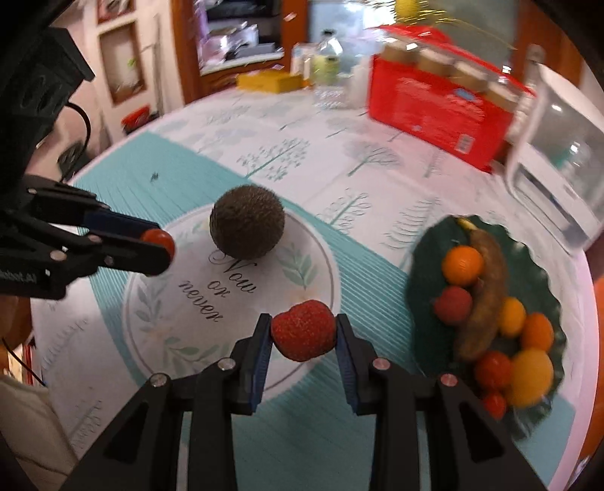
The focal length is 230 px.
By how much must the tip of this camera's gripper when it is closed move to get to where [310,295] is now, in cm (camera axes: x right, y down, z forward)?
(0.5, -0.8, 5.4)

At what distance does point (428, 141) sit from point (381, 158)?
0.160 m

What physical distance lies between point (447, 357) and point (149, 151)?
0.525 m

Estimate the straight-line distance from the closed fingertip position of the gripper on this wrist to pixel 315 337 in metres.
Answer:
0.031

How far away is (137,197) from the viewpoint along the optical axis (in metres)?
0.253

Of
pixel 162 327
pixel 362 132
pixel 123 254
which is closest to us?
pixel 123 254

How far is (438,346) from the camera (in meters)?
0.143

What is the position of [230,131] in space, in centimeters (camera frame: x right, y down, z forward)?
(-13.0, -23.0, 35.3)

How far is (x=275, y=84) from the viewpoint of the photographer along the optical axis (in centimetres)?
47.8

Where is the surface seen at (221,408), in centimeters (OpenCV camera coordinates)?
(-2.5, 4.5, 5.7)

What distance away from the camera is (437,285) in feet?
0.570

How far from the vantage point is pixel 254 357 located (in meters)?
0.083

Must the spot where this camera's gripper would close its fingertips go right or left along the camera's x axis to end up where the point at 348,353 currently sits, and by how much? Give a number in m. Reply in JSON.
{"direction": "right", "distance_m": 0.017}

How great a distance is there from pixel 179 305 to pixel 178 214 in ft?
0.377

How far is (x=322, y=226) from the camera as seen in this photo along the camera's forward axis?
0.736 feet

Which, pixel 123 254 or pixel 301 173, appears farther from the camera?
pixel 301 173

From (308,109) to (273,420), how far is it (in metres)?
0.520

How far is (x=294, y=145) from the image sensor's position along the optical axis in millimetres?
316

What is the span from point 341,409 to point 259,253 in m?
0.130

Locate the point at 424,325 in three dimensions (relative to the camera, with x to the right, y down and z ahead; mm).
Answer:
(90, 48, 149)

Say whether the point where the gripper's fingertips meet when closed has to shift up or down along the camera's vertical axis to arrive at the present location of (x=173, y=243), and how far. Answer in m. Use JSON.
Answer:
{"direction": "up", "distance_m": 0.047}

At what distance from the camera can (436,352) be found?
139 millimetres

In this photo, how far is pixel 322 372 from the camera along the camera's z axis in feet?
0.489

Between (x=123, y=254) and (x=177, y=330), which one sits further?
(x=177, y=330)

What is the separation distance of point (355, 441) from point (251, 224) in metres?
0.172

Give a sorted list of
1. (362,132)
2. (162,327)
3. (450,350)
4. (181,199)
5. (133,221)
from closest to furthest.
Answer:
(133,221)
(450,350)
(162,327)
(181,199)
(362,132)

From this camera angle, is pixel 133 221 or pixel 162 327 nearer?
pixel 133 221
